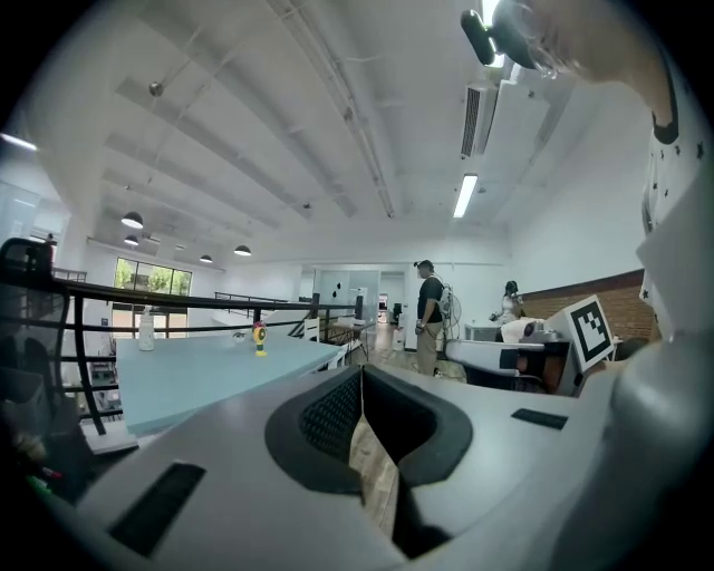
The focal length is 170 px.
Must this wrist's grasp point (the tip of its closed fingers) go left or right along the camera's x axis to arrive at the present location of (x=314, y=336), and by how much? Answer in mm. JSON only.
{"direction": "left", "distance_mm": 579}

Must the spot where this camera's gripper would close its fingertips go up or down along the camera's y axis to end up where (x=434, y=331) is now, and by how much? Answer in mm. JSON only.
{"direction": "down", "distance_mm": 538}

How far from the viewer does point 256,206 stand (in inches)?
170.56

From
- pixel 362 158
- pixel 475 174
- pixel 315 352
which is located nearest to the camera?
pixel 315 352

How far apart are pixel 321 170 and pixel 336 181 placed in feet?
1.395

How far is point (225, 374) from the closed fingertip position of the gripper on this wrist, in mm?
764

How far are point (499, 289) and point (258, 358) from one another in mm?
4420

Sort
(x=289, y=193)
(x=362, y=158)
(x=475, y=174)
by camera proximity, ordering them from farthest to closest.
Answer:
1. (x=289, y=193)
2. (x=362, y=158)
3. (x=475, y=174)

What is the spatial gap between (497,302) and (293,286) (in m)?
5.498

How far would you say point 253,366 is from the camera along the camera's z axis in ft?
2.187

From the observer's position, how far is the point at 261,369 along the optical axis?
65.0cm

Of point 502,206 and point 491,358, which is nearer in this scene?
point 491,358

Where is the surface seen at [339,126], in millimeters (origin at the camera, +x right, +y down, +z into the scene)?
(-278, -2354, 1977)

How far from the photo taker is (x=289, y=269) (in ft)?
17.087

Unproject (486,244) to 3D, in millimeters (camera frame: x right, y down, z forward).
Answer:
(3058, -922, 3397)

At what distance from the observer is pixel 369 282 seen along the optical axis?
20.294 feet

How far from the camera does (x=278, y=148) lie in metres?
2.435

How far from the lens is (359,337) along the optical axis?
14.237 feet

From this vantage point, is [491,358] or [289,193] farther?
[289,193]

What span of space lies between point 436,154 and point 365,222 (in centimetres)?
268.9

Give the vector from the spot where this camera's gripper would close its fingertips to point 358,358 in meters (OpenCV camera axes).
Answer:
(0.000, 1.412, 3.012)

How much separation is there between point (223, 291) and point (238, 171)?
195.39 inches

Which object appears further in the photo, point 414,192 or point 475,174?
point 414,192

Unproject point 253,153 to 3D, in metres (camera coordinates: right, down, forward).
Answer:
(-2.021, -2.526, 2.473)

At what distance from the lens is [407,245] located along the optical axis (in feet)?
13.411

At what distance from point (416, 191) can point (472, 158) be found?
1331 mm

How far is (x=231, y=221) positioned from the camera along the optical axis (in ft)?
15.556
